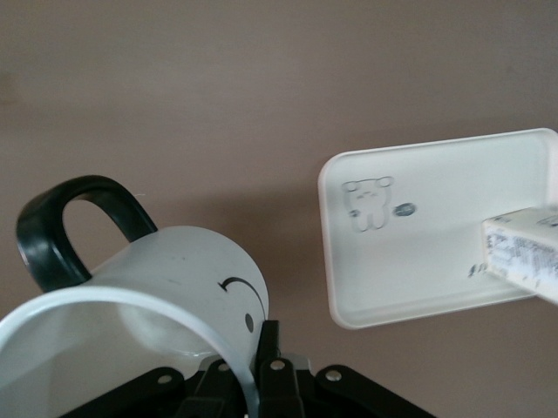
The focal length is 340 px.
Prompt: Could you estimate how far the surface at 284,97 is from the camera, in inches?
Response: Roughly 14.6 inches.

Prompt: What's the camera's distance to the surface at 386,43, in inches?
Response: Depth: 14.7 inches.

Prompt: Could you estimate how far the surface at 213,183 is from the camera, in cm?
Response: About 37.9 centimetres.

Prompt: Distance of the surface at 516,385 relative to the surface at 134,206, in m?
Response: Roughly 0.587 metres in a straight line.

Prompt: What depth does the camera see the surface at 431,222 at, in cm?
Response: About 41.9 centimetres.

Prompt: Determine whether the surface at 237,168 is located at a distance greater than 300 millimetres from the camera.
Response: yep

